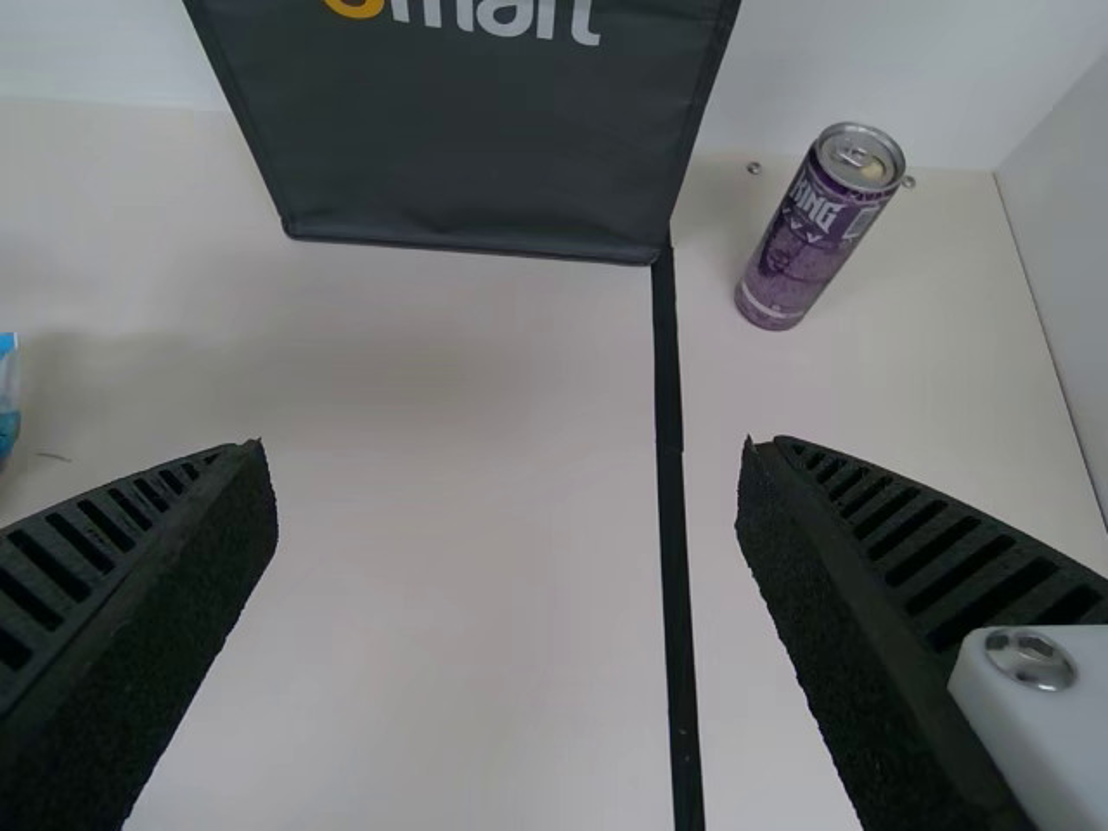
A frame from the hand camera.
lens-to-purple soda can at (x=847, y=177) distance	40.4 cm
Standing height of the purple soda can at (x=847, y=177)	14.2 cm
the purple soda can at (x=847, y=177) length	15.3 cm
